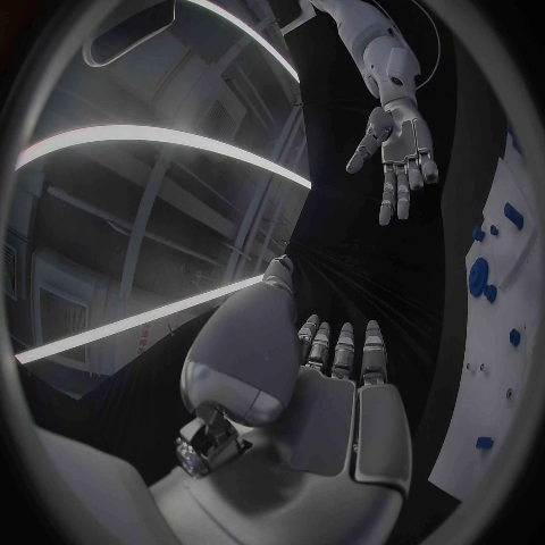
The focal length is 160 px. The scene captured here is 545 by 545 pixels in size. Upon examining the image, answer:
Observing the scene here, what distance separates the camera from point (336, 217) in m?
1.388

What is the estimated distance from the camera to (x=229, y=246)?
8.194ft

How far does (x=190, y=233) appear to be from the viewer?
2179 mm

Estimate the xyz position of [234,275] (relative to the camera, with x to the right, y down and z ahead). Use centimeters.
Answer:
(-69.0, 1.6, 258.0)

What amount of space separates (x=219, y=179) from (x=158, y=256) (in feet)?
4.471

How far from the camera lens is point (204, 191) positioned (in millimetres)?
2075

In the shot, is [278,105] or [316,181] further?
[278,105]

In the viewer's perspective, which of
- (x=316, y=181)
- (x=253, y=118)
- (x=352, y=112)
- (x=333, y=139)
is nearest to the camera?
(x=352, y=112)

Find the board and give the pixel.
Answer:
(517, 376)

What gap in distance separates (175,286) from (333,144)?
2.772 m

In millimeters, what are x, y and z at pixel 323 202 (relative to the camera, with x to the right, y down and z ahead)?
(520, -616, 1532)

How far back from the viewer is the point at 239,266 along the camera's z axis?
2.574m

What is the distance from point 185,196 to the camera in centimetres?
175.3

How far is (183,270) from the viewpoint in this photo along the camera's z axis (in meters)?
2.346

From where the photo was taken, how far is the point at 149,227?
1.697 m

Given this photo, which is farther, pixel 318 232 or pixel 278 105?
pixel 278 105

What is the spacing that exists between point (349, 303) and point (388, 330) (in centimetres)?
32.5

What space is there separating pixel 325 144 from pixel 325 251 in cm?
87.0
